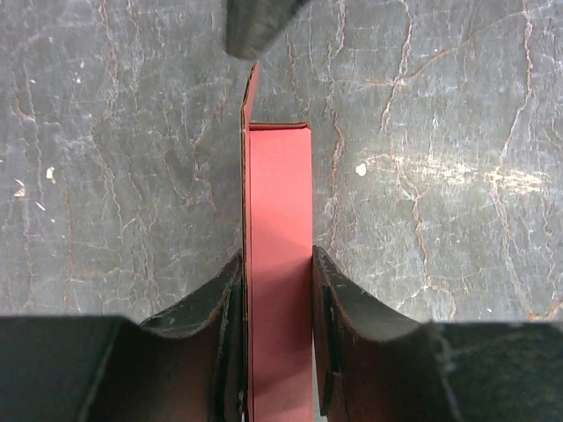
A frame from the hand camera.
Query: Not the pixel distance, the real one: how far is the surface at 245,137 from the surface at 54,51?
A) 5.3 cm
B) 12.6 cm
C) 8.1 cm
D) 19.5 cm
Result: D
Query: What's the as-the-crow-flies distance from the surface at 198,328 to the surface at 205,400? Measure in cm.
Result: 1.5 cm
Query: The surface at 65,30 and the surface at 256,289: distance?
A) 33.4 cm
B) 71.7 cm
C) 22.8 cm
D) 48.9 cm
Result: C
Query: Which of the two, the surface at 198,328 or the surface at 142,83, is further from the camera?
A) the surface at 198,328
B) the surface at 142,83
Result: B
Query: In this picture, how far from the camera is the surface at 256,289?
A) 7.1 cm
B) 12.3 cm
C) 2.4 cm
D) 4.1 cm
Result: B
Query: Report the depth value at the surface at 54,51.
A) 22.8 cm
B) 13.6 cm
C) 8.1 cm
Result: A
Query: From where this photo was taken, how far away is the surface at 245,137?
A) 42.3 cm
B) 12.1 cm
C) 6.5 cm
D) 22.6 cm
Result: B
